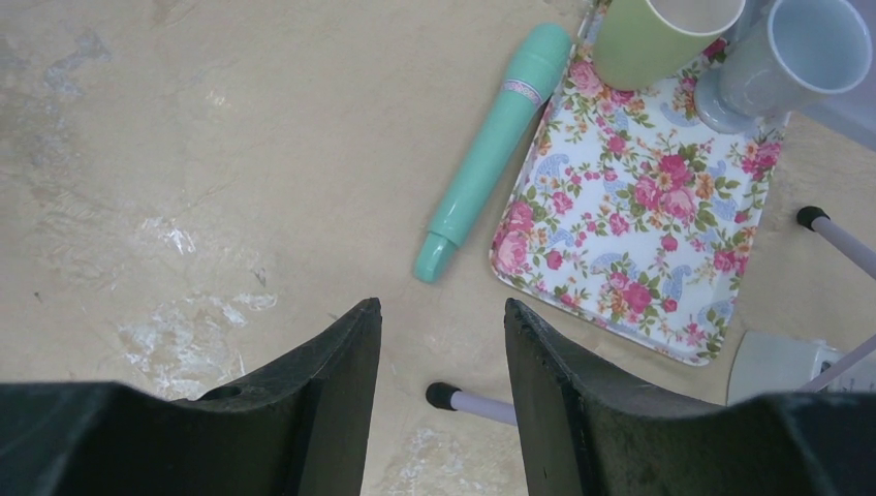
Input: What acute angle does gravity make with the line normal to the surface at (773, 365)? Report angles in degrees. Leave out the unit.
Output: 83
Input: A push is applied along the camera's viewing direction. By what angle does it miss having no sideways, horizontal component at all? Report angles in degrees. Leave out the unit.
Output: 10
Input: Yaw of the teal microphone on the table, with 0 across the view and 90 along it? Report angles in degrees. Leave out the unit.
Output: 64
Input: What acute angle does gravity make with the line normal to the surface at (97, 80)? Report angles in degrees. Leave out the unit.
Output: 0
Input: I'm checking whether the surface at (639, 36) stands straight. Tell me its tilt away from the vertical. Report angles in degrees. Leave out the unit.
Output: 6
